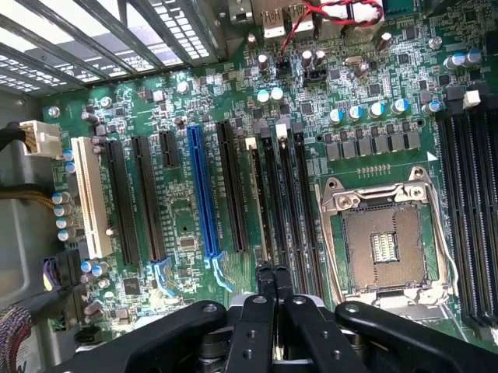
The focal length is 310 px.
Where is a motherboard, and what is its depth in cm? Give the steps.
Pixel: (319, 159)
Endpoints: (54, 176), (485, 176)
Span in the image = 485 - 54 = 431 px
Physical span: about 29.9 cm
Depth = focal length * physical span / span in the image = 310 * 29.9 / 431 = 21.5 cm
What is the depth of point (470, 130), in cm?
19.6
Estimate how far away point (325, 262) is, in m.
0.209
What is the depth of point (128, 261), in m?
0.215
